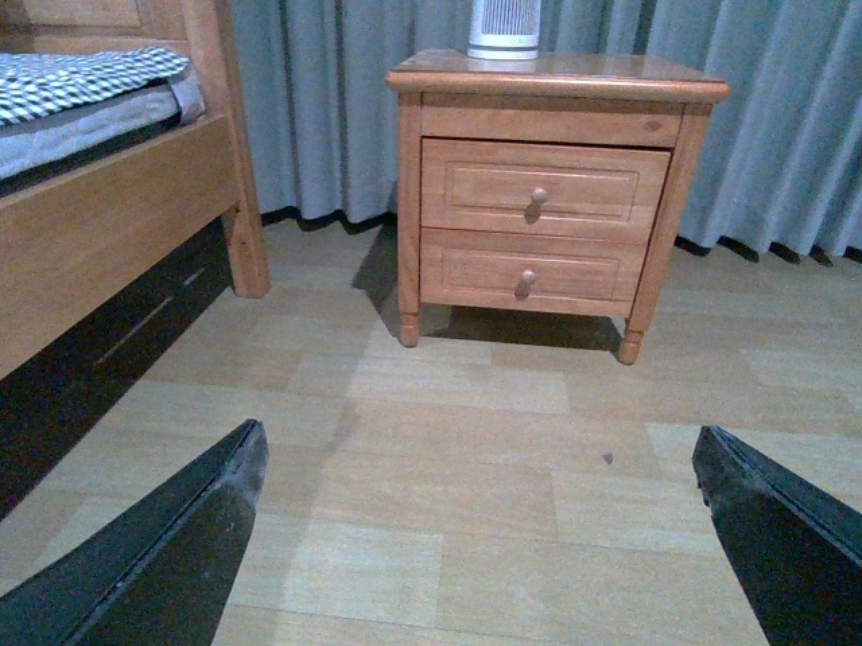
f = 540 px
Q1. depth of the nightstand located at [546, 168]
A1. 80.7 centimetres.

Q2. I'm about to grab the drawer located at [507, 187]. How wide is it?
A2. 13.5 centimetres.

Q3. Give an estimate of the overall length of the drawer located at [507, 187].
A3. 35.9 centimetres.

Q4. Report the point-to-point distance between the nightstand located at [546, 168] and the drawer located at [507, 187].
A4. 6.4 centimetres.

